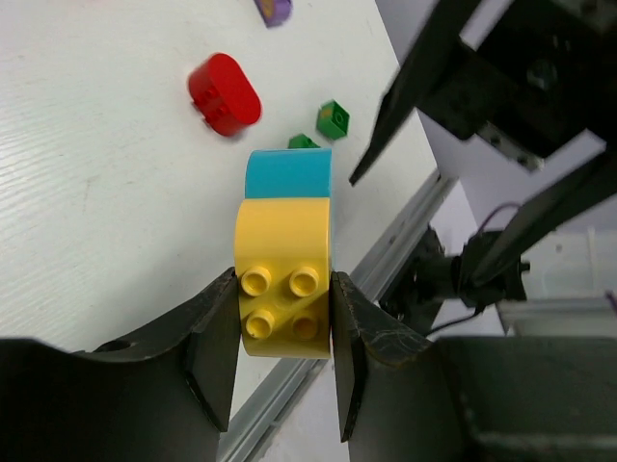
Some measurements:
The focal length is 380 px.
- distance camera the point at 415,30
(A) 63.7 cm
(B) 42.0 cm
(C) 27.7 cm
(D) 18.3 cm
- (A) 63.7 cm
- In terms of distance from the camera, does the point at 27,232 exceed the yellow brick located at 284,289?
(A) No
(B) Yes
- (B) Yes
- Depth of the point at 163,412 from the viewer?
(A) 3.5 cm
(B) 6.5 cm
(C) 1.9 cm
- (B) 6.5 cm
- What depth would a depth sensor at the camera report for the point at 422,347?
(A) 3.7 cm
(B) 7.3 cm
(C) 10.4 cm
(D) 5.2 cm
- (B) 7.3 cm
